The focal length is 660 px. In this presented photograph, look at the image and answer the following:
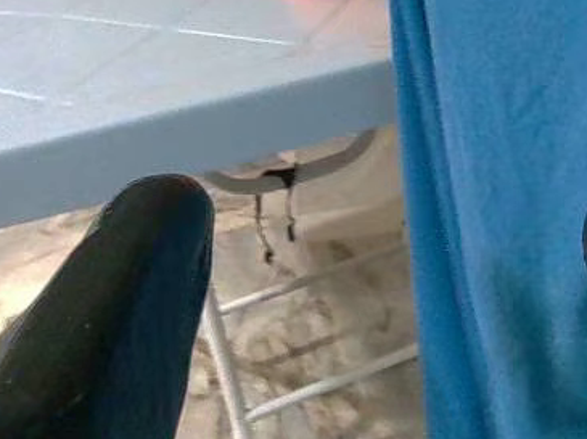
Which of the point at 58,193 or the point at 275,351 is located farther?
the point at 275,351

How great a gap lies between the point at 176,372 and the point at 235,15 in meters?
0.405

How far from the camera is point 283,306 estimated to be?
49.40 inches

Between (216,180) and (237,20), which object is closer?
(237,20)

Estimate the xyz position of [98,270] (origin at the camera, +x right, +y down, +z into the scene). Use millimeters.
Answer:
(-21, 5, 74)

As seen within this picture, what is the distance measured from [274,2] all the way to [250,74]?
0.128 m

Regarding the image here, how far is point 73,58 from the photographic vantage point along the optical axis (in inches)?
16.79

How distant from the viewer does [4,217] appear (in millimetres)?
340

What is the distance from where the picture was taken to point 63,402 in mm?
62

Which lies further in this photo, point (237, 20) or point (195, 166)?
point (237, 20)

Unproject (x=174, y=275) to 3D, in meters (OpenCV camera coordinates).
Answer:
(-0.015, 0.007, 0.085)

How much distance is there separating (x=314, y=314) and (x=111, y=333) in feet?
3.838

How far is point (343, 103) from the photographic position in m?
0.358

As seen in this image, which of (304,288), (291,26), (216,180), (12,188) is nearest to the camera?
(12,188)

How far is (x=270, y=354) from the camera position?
1.167 meters

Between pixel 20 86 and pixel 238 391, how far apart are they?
59.4 cm

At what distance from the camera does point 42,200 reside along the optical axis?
0.339 metres

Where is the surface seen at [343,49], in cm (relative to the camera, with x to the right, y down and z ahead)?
(2.9, -10.1, 38.0)

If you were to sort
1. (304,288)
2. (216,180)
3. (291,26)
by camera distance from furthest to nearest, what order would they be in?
(304,288) > (216,180) > (291,26)

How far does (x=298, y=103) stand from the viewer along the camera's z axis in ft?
1.158

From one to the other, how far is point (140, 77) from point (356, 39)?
12.9 cm

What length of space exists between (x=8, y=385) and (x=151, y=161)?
28.8 cm

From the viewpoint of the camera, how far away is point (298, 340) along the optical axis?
1.183m
